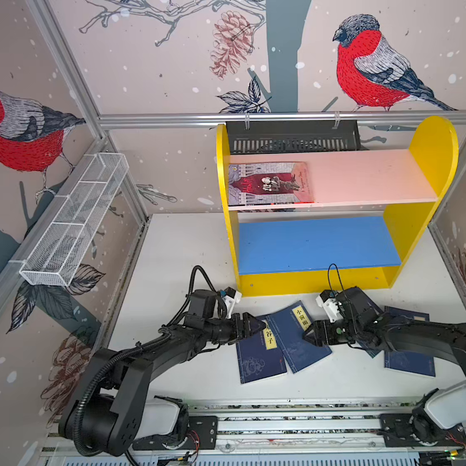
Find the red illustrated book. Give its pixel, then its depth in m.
(250, 184), 0.721 m
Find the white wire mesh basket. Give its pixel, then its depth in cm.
(89, 194), 85.7 cm
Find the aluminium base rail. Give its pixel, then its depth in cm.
(167, 432), 62.6 cm
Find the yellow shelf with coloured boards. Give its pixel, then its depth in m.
(369, 209), 1.256 m
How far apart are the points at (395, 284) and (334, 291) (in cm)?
28.6
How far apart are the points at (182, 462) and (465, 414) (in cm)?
62.0
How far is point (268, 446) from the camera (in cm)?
72.9
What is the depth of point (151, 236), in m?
1.18
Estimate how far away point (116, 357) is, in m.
0.47
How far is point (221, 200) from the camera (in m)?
0.67
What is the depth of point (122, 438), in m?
0.42
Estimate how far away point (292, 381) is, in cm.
82.7
